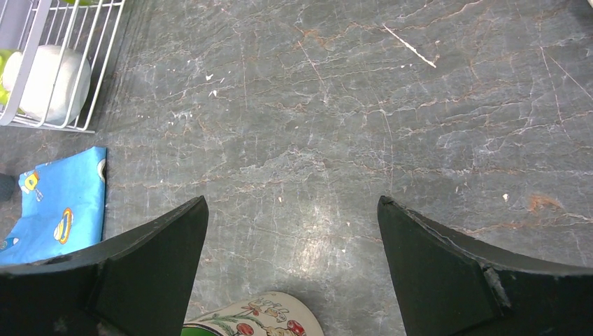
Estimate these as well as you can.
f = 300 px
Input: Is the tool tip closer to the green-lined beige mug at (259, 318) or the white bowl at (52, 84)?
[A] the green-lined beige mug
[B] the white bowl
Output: [A] the green-lined beige mug
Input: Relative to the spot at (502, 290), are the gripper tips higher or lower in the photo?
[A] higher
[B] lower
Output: [A] higher
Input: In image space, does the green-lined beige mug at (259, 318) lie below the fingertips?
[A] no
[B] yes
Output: [B] yes
